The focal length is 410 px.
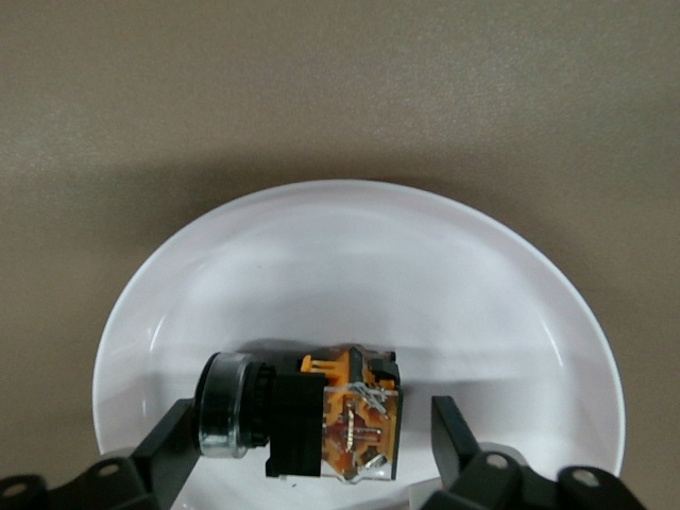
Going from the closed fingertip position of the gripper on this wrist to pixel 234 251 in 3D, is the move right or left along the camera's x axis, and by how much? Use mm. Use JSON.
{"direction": "left", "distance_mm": 27}

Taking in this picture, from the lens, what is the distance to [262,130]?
0.457ft

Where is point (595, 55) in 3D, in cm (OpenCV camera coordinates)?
(7.8, -6.2, 12.6)

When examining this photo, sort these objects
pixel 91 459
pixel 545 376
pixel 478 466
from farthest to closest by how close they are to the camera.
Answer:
pixel 91 459 → pixel 545 376 → pixel 478 466

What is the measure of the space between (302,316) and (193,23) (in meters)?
0.105

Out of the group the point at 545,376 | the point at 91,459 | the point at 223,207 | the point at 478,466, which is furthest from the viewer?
the point at 91,459

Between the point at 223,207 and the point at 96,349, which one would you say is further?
the point at 96,349

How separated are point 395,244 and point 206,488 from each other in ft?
0.426

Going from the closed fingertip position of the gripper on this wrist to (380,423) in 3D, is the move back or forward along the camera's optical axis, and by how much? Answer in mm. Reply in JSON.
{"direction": "back", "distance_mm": 31}

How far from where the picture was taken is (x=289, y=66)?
13.4 cm

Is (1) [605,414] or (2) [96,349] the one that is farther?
(2) [96,349]

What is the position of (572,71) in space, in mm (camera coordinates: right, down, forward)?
(72, -58, 128)

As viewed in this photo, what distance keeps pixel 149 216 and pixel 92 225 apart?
2.3cm

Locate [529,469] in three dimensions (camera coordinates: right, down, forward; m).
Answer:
(0.050, 0.056, 0.108)

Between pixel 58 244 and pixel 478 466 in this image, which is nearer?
pixel 478 466

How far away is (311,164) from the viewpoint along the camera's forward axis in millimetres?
141

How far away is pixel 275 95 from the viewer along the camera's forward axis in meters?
0.136

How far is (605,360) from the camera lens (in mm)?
133

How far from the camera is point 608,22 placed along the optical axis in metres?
0.124

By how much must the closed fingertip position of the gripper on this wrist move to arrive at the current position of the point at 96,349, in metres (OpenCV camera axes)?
(-0.089, -0.022, 0.002)

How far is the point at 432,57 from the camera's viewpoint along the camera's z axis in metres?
0.130

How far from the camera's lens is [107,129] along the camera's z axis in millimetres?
143

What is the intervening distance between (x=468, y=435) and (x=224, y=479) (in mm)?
107

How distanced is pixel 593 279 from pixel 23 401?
23.3 cm

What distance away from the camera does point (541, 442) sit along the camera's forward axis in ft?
0.508

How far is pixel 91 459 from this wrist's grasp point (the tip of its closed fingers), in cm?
10.5

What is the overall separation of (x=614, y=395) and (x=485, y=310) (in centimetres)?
4.8
